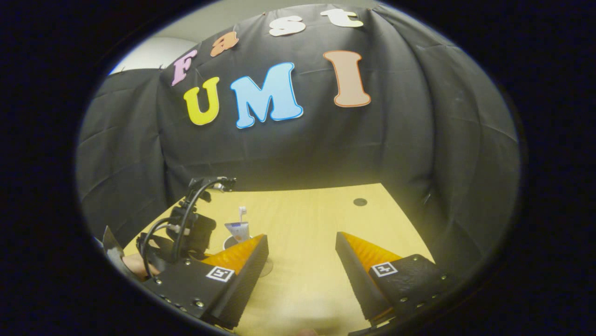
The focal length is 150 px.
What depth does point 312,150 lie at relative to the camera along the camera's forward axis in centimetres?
63.9

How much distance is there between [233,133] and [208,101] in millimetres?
295

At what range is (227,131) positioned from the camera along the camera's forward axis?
27.50 inches

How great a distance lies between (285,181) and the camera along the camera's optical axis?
0.736 m

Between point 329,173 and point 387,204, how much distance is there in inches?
11.67

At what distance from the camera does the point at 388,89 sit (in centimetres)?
44.6

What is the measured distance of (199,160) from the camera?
2.617 ft

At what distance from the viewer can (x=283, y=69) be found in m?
0.503

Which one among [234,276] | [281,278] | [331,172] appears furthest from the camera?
[331,172]

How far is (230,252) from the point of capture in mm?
100

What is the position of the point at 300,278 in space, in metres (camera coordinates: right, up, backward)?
(0.003, -0.277, -0.261)

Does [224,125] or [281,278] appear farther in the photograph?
[224,125]

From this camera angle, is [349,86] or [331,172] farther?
[331,172]

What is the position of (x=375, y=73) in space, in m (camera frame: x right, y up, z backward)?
(0.321, 0.471, -0.432)

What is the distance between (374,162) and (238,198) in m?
0.683

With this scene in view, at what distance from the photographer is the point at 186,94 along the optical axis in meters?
0.636

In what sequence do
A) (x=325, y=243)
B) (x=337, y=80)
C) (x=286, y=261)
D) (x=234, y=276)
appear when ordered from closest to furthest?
(x=234, y=276), (x=286, y=261), (x=325, y=243), (x=337, y=80)

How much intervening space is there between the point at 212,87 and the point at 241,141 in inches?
16.93

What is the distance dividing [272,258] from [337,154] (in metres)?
0.508

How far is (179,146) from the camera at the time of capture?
30.77 inches

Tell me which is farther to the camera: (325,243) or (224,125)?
(224,125)

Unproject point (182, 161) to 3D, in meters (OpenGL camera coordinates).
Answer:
(-0.825, 0.089, -0.822)

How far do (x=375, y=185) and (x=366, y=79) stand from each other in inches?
21.37
